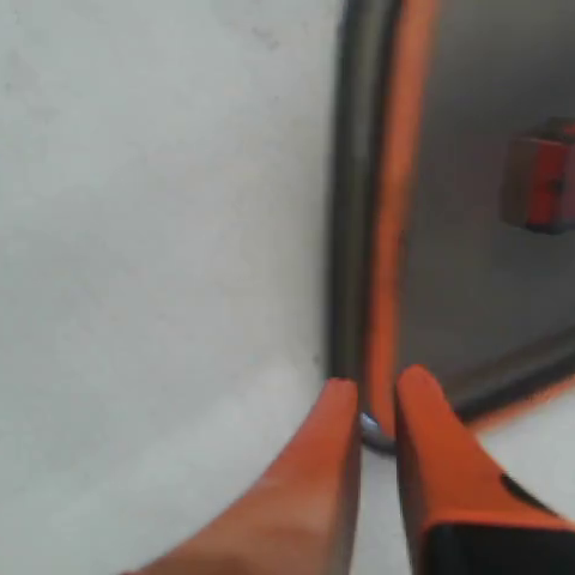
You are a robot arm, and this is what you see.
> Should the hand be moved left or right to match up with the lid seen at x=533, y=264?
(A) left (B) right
B
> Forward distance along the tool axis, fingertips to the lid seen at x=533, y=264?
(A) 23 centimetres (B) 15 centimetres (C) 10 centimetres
C
